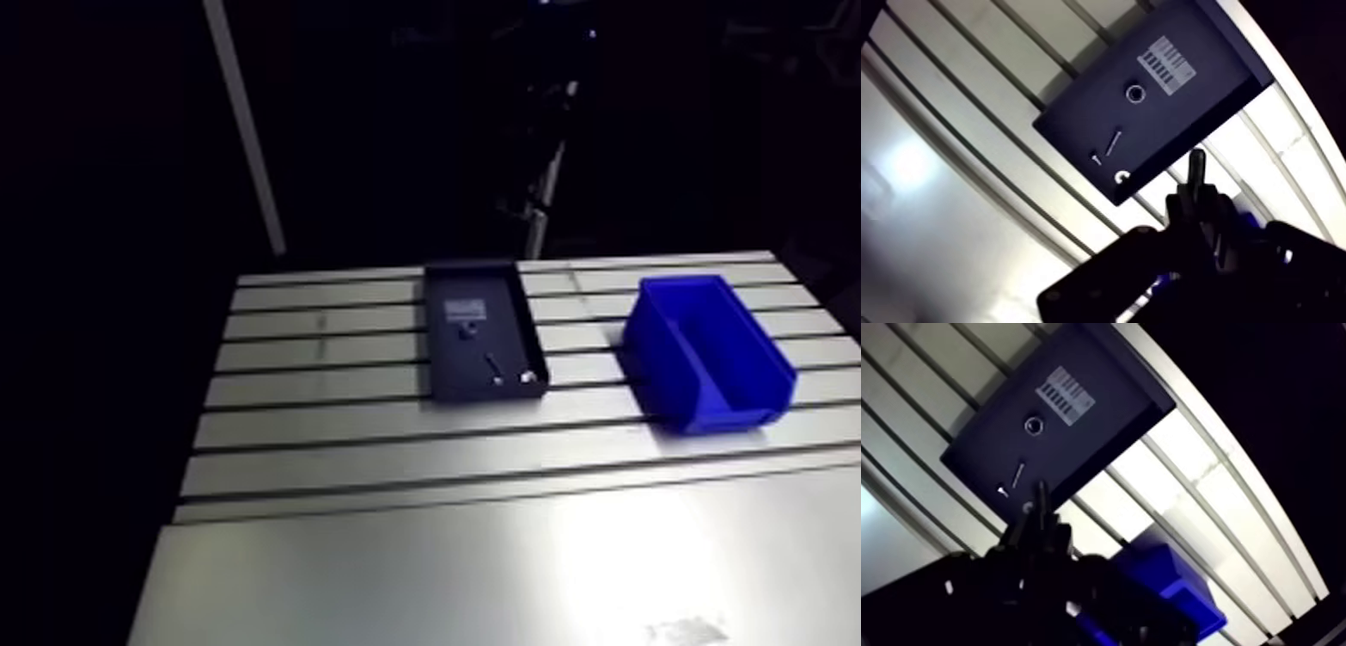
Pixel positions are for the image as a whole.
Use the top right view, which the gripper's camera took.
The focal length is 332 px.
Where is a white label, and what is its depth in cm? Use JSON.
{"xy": [1169, 63], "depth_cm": 30.9}
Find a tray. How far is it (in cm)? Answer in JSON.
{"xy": [1205, 81], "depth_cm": 31.7}
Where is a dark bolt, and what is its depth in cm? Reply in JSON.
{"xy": [1196, 167], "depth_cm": 17.4}
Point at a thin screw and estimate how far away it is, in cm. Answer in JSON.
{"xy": [1111, 144], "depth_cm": 34.0}
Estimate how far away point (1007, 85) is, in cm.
32.3
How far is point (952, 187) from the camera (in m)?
0.360
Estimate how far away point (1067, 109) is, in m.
0.328
